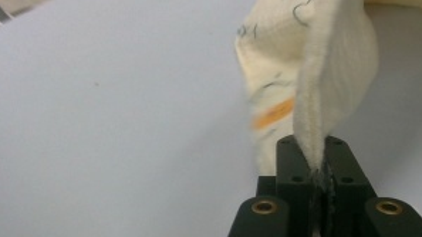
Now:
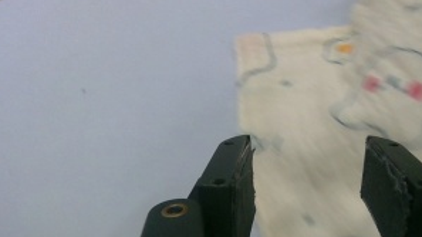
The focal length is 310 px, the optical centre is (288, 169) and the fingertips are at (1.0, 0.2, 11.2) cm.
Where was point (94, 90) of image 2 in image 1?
[105, 82]
